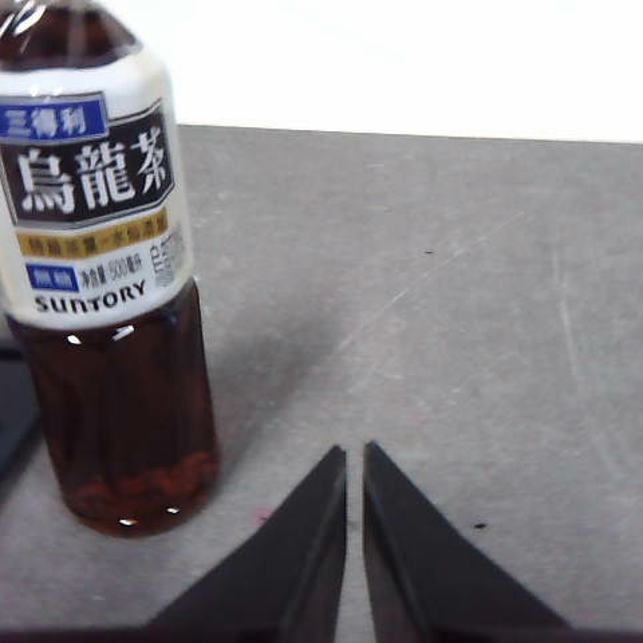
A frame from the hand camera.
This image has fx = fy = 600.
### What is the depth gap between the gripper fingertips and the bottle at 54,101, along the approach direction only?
I'd say 2.1 in.

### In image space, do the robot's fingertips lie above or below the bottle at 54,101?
In the frame, the robot's fingertips are below the bottle at 54,101.

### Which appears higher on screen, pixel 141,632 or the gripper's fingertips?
The gripper's fingertips are higher in the image.

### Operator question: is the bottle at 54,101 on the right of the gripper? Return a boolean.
False

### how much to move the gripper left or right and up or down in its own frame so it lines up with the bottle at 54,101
Move the gripper 2.9 in to the left and 2.7 in up.

